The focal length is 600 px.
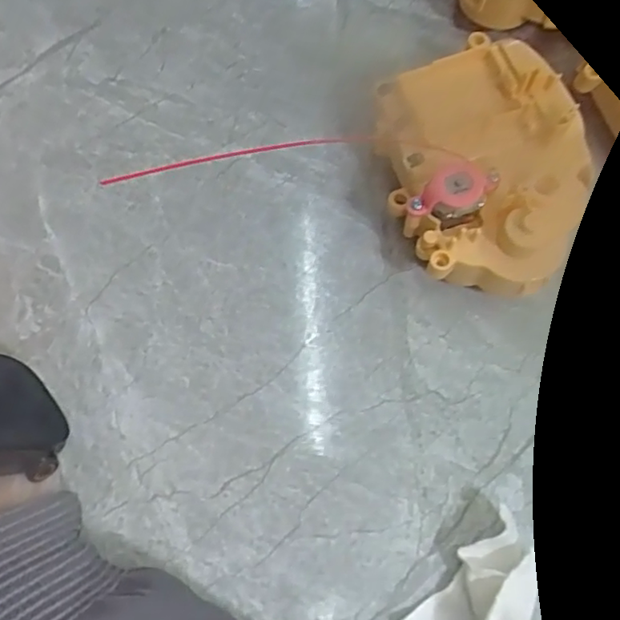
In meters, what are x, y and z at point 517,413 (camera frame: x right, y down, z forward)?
(0.078, 0.039, 0.227)

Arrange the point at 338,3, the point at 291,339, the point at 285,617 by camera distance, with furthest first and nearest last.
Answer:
the point at 338,3
the point at 291,339
the point at 285,617

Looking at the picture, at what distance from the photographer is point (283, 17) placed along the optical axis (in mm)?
285

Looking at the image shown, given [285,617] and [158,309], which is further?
[158,309]

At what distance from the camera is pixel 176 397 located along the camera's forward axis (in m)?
0.225

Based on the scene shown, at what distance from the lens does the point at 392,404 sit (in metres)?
0.226

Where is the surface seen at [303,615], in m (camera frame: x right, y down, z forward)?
(-0.002, 0.104, 0.204)

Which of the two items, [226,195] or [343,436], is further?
[226,195]

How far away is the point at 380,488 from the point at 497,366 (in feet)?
0.215

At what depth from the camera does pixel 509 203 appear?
215 mm

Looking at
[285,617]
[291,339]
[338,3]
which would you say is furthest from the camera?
[338,3]

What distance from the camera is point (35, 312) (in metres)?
0.231

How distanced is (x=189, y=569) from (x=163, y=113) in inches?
7.20

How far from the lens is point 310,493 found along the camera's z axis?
0.709 ft

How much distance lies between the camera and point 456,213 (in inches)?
8.39

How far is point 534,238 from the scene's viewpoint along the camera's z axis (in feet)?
0.688

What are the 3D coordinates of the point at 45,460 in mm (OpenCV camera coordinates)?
(-81, 46, 183)

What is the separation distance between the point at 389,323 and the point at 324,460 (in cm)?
5.9

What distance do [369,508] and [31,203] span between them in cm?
18.0

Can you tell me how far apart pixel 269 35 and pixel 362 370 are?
0.163 metres

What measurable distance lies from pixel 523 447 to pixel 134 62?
9.00 inches

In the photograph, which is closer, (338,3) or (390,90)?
(390,90)

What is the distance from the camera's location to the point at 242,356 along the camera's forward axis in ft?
0.753
